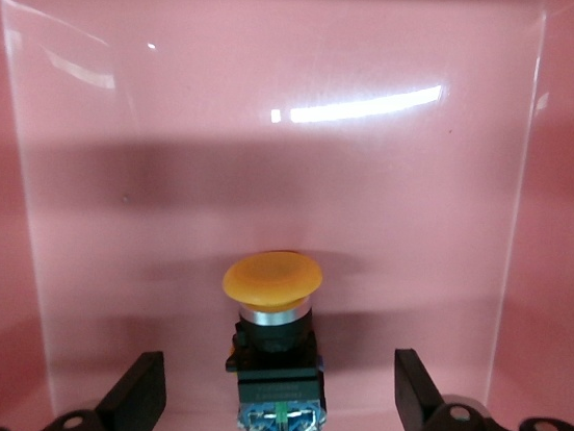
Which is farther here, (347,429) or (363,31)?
(347,429)

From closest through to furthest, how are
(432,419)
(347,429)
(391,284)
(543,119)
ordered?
(432,419), (543,119), (391,284), (347,429)

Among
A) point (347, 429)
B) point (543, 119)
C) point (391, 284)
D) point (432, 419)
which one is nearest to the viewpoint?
point (432, 419)

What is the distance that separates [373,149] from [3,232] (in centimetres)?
16.0

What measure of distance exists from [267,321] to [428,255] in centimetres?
7.9

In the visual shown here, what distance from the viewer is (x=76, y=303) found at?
191 mm

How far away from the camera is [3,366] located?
0.18 metres

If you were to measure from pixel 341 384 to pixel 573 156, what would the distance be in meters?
0.14

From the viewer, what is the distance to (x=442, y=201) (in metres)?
0.17

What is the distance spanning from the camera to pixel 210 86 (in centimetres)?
16.5

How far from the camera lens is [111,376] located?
0.20 meters

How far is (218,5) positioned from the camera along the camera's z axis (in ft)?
0.52

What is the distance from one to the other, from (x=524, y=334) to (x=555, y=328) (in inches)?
0.75

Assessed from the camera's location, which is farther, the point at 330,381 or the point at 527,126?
the point at 330,381

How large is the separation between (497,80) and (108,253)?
18.3 cm

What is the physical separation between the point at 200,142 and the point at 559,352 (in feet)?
0.53

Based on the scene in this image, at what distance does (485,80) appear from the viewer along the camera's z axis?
0.524 ft

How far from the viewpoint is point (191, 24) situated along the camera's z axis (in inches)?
6.27

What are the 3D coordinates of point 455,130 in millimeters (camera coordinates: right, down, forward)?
(71, -36, 165)

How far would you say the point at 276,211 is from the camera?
0.18 m

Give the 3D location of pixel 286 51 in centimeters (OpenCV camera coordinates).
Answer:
(0.0, -6.6, 16.0)

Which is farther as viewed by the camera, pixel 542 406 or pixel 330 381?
pixel 330 381

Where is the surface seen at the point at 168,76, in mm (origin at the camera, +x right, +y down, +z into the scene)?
(-48, -56, 165)
